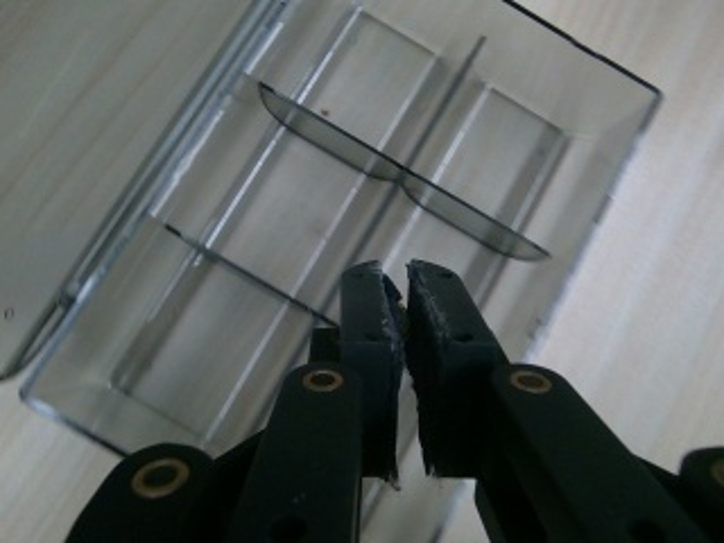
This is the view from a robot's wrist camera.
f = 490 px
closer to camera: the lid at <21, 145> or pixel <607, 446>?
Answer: Pixel <607, 446>
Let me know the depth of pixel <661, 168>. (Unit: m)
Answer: 0.212 m
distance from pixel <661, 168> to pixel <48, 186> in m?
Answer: 0.251 m
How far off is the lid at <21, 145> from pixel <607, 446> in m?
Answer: 0.217 m
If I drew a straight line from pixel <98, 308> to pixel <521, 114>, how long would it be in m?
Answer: 0.186 m
